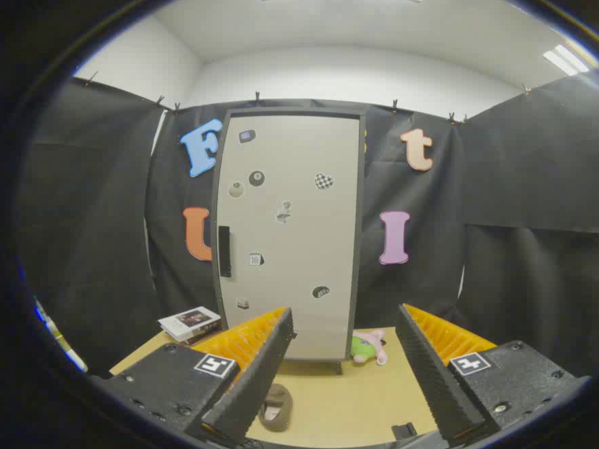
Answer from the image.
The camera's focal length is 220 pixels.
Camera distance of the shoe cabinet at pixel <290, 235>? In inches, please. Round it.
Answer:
22 inches
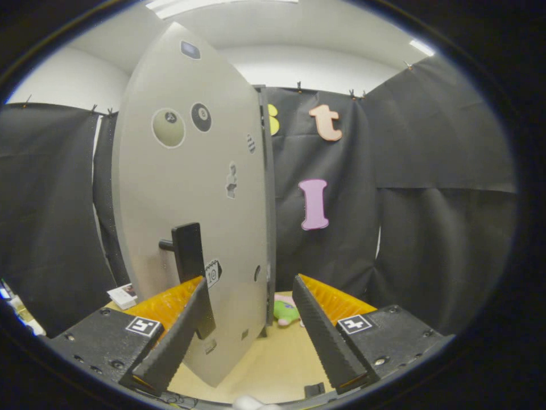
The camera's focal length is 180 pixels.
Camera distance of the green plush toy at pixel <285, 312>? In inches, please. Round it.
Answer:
24 inches
